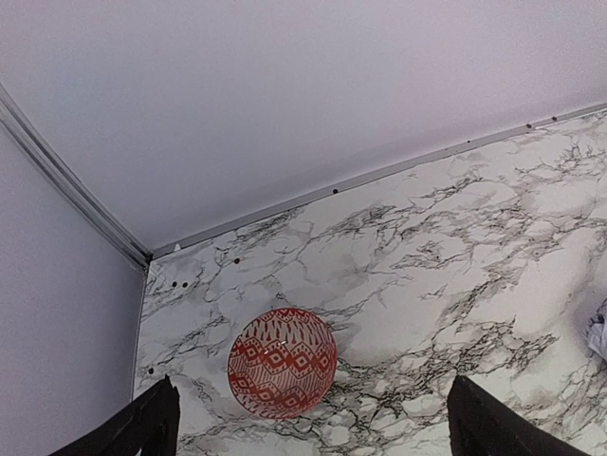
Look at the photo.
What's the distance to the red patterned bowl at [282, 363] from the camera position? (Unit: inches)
13.6 in
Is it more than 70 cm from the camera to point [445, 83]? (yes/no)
no
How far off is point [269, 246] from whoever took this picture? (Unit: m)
0.476 m
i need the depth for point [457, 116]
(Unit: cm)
46.7 cm
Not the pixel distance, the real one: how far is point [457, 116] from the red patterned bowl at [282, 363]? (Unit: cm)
45.6 cm
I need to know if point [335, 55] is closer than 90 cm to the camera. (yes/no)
yes
